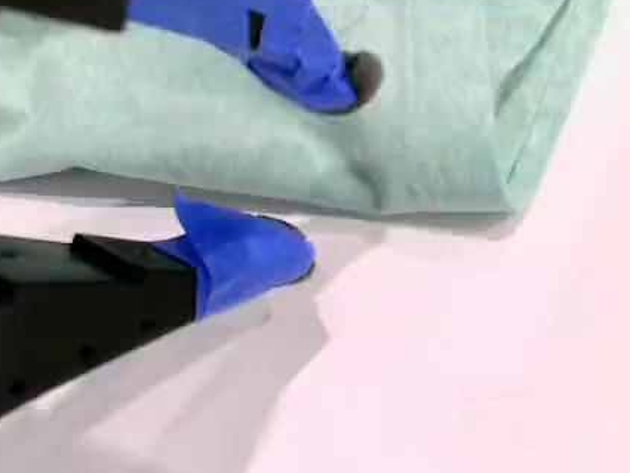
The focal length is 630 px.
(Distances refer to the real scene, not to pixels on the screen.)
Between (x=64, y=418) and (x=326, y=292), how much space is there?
7.4cm

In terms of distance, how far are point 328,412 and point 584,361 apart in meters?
0.06

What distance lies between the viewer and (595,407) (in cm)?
13.8

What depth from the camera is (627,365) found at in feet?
0.46

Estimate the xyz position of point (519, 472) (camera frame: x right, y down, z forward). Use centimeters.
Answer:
(4.5, 5.7, 13.6)

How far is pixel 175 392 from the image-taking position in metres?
0.17

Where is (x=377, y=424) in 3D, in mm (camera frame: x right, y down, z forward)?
(15, 49, 148)

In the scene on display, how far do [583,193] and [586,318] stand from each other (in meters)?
0.04

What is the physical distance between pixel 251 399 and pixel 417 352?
43mm

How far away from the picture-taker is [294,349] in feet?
0.54

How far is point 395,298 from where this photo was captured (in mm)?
163

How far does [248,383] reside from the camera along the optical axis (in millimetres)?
162

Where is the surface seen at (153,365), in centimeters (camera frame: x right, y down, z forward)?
(-4.1, 3.7, 17.1)

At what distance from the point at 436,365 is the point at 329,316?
0.103 ft

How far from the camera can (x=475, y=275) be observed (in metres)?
0.16

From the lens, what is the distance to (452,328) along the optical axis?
156 mm

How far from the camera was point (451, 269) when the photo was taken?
16.4 centimetres

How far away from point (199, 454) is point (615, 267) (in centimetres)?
11.3
